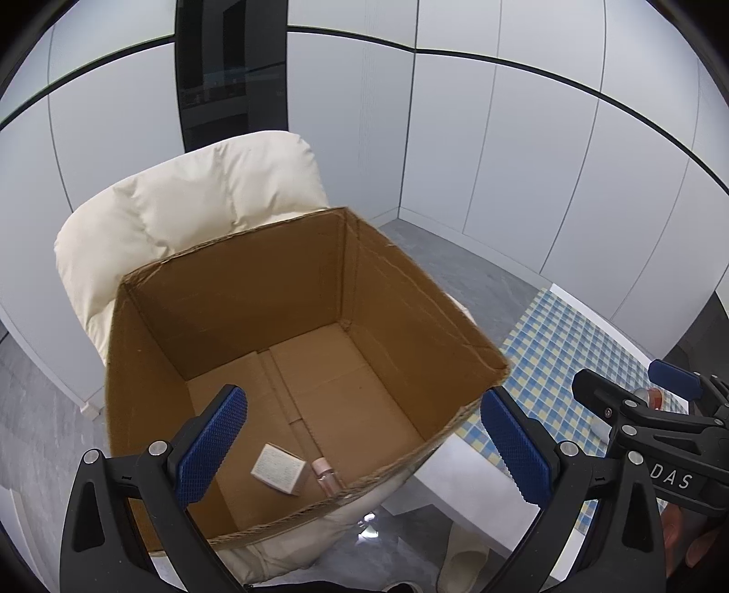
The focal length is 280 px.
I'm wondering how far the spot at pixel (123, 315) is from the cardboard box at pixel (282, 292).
21.0 centimetres

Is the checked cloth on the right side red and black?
No, the checked cloth is blue and pale yellow.

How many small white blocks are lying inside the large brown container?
There is one small white block inside it.

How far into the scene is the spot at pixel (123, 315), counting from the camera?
20.5 centimetres

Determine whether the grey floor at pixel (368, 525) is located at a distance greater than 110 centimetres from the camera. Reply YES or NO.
NO

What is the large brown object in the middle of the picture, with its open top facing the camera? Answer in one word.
Box

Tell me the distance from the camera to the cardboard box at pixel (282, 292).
36.5 centimetres

